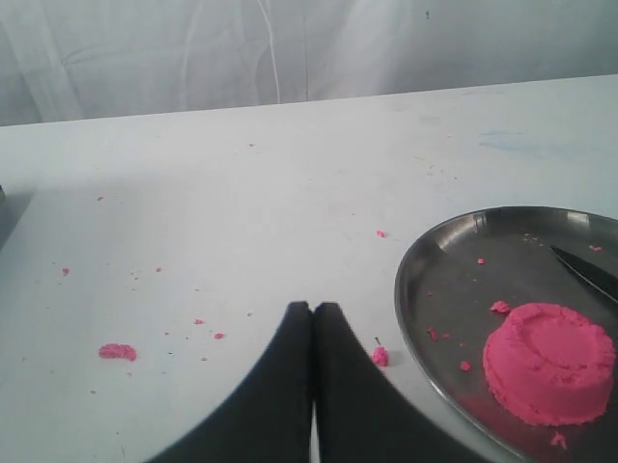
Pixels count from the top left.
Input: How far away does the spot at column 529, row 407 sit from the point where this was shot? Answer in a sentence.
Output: It's roughly 21.5 centimetres from the lens.
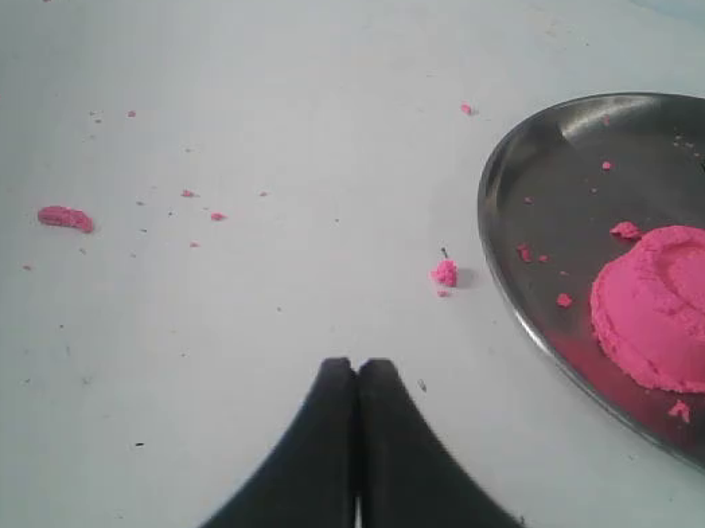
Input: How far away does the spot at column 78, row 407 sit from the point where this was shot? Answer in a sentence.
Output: It's roughly 23.1 centimetres from the lens.
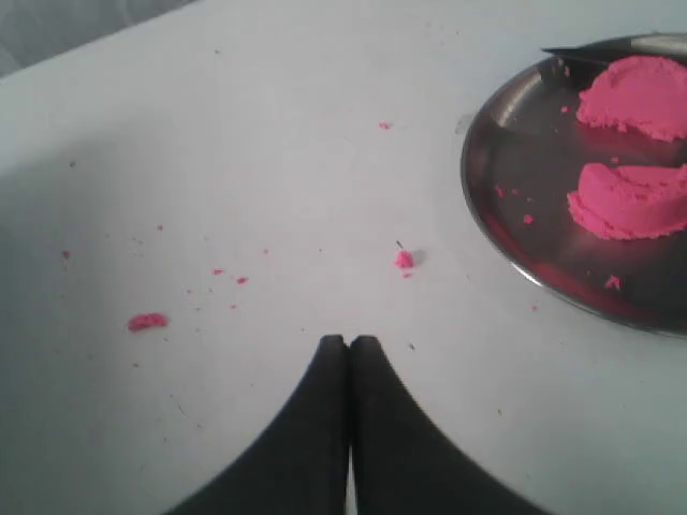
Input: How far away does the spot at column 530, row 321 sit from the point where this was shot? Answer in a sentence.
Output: It's roughly 30.3 centimetres from the lens.
